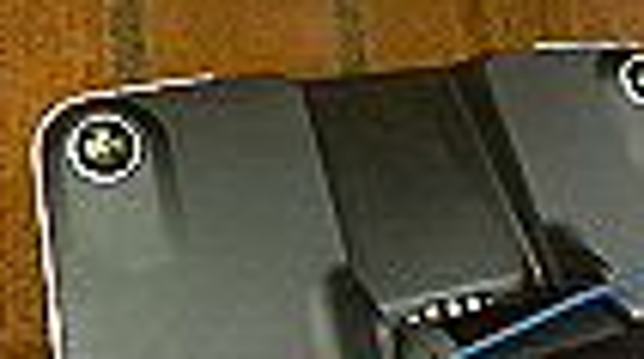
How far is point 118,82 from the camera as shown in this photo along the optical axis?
73.1 cm

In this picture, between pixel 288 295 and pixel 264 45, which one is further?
pixel 264 45

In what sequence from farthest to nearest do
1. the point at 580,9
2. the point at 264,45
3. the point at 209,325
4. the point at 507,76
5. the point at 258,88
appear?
the point at 580,9 → the point at 264,45 → the point at 507,76 → the point at 258,88 → the point at 209,325

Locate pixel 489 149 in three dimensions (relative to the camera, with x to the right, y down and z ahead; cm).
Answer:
(16.3, -2.9, 54.6)

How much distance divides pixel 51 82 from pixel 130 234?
1.301 feet

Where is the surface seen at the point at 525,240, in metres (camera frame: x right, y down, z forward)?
(0.190, 0.057, 0.518)

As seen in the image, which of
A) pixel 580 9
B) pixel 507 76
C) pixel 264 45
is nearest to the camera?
pixel 507 76

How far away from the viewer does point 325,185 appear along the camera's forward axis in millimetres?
457

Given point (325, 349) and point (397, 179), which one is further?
point (397, 179)

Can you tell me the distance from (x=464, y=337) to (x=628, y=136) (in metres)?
0.32

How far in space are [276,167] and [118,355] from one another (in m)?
0.19

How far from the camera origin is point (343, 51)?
83.7 centimetres

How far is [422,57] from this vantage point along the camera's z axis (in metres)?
0.87

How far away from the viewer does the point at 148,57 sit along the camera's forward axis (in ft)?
2.47

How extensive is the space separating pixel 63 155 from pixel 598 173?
1.579 feet

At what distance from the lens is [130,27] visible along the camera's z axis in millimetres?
755

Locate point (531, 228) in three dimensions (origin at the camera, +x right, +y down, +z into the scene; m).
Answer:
(0.194, 0.046, 0.514)

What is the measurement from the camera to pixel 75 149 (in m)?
0.43

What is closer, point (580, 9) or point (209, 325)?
point (209, 325)

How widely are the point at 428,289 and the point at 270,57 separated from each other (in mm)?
457

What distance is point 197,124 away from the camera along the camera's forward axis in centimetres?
45.4

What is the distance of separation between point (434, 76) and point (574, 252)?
220 mm

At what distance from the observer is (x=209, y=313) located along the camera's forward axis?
15.86 inches
